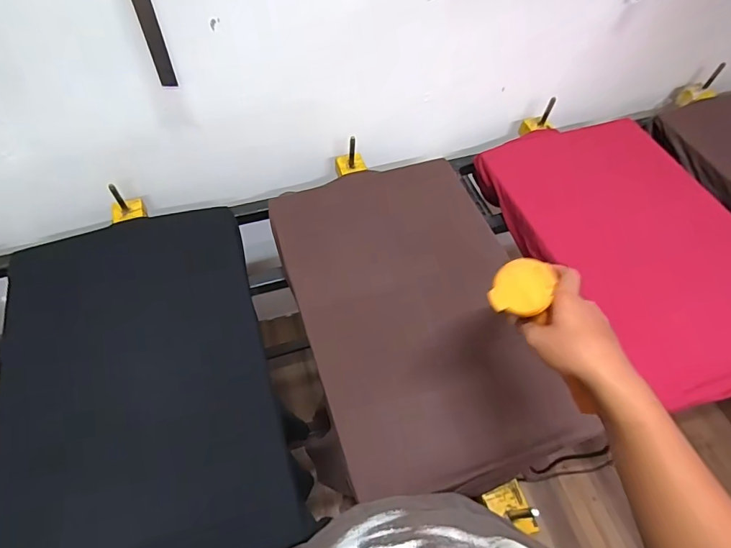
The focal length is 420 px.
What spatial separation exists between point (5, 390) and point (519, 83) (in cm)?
115.9

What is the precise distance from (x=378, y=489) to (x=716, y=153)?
1.262 meters

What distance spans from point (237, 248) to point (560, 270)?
549 millimetres

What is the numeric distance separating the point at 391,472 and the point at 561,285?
358 mm

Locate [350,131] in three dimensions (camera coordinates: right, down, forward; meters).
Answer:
(-0.039, -0.341, 1.015)

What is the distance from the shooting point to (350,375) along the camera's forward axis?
2.305 feet

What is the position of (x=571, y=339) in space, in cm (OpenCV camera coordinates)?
(21.4, 6.8, 46.0)

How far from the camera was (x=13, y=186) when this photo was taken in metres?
0.860

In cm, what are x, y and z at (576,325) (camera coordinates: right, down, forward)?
(22.2, 5.5, 46.7)

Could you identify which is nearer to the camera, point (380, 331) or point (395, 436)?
point (395, 436)

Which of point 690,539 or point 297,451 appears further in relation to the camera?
point 297,451

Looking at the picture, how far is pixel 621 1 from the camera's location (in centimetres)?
90.2

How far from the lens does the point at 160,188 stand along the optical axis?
0.959m

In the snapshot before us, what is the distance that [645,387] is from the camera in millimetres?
415

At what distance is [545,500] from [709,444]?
67.8 centimetres

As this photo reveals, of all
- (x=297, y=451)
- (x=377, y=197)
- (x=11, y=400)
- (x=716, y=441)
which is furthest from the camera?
(x=716, y=441)

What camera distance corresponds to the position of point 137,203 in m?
0.871

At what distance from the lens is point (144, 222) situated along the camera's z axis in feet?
2.164

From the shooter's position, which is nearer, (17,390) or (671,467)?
(671,467)

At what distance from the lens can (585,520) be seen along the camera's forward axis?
4.389ft

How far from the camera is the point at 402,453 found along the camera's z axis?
64.9 cm

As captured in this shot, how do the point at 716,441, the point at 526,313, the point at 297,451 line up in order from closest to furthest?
the point at 526,313 → the point at 297,451 → the point at 716,441

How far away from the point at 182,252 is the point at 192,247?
0.020 m
